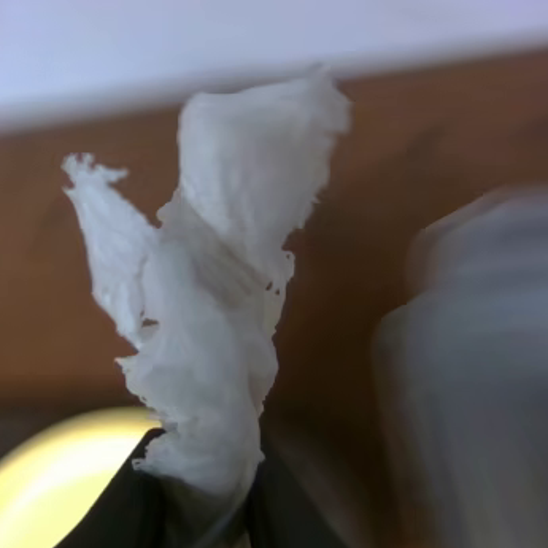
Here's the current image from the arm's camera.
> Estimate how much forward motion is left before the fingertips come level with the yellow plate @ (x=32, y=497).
11.5 centimetres
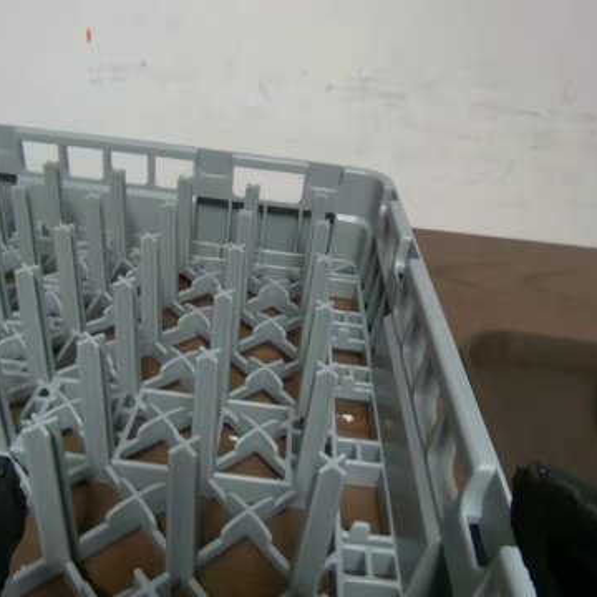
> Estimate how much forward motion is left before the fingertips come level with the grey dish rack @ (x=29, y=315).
18.8 centimetres
